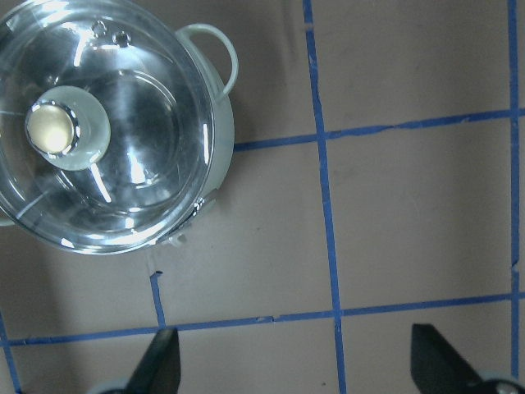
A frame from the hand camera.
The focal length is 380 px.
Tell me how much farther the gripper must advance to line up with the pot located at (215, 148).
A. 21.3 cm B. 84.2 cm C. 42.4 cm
A
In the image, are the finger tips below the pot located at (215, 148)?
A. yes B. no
A
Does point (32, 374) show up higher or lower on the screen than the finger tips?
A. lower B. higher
A
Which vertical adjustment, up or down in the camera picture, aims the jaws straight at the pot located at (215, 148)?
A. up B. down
A
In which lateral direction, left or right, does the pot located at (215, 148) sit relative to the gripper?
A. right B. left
B
